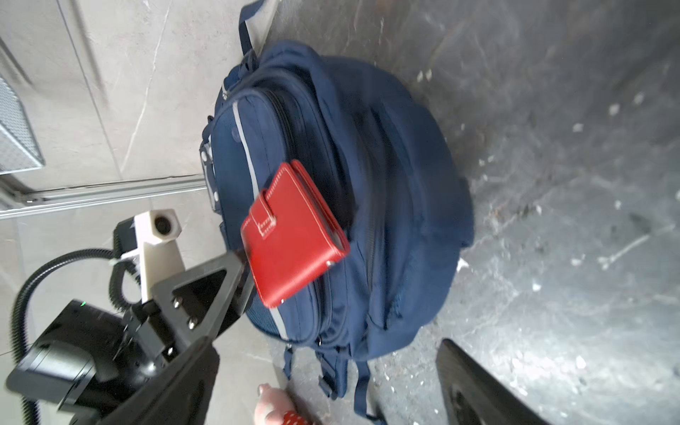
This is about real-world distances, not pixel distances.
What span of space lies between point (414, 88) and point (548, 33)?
81 mm

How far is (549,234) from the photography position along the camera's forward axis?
0.146m

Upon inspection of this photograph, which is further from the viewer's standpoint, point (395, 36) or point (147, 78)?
point (147, 78)

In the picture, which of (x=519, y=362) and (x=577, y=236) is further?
(x=519, y=362)

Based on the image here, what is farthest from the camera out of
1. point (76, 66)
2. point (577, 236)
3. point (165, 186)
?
point (165, 186)

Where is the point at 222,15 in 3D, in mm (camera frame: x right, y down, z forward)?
(-146, -257, 332)

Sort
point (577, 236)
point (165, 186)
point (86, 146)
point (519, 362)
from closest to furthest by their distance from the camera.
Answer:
point (577, 236) < point (519, 362) < point (86, 146) < point (165, 186)

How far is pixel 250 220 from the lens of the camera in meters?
0.205

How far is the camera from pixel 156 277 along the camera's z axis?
0.216 meters

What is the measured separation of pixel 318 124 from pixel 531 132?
5.32 inches

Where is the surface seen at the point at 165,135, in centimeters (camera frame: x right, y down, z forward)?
(-35.3, -15.7, 51.9)

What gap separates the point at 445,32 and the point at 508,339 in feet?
0.699

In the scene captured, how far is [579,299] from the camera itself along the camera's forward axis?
0.141 metres

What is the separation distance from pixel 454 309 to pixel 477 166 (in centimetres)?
11.3

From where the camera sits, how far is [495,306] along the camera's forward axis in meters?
0.178

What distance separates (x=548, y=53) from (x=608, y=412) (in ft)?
0.648

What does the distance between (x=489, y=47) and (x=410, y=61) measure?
0.057 meters

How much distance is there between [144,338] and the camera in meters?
0.190

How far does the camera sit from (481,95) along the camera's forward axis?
15.9 cm

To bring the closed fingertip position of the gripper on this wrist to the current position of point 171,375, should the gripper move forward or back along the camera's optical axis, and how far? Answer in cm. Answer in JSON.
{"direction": "back", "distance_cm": 2.2}

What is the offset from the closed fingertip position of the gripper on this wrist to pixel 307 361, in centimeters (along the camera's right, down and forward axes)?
(-3.8, 21.8, 36.3)

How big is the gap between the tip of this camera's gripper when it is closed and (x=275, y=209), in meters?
0.111

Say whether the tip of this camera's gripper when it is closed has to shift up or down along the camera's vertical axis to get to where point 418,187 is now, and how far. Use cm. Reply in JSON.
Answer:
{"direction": "up", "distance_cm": 6.4}

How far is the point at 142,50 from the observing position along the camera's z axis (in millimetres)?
341

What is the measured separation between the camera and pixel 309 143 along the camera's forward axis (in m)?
0.185

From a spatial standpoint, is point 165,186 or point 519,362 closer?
point 519,362

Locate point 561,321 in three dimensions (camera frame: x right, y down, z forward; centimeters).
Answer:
(14.7, 6.4, 14.9)
